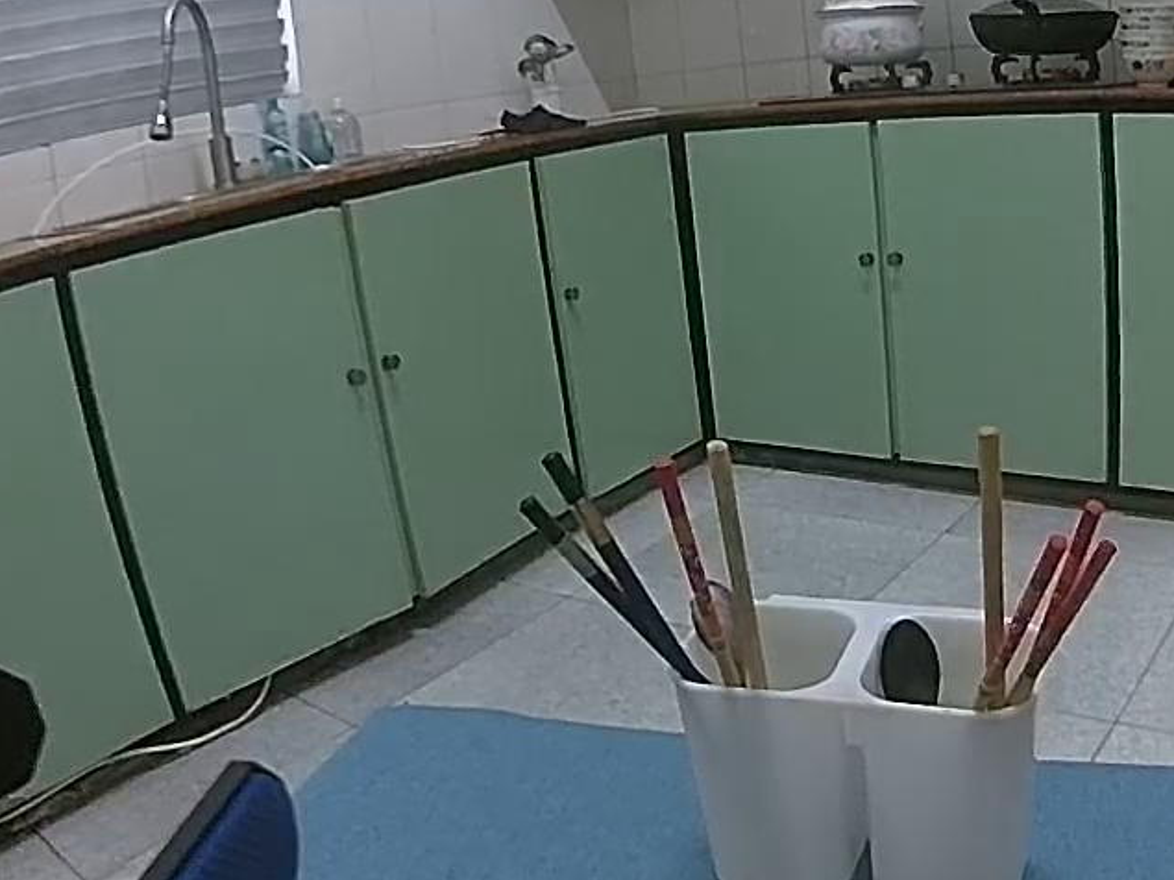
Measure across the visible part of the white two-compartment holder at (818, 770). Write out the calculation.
Physical size: about 14.3 cm
Opposite edges: (689, 746), (1032, 773)
Apparent size = sqrt((1032 - 689)^2 + (773 - 746)^2) = 344 px
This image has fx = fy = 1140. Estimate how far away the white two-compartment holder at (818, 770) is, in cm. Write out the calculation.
Distance from the camera = focal length * physical size / apparent size = 1140 * 14.3 / 344 = 47.4 cm
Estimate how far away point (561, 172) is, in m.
2.112
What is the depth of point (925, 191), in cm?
210.9
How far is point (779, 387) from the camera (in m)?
2.457
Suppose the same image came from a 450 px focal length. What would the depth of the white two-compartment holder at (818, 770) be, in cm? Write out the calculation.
Distance from the camera = focal length * physical size / apparent size = 450 * 14.3 / 344 = 18.7 cm
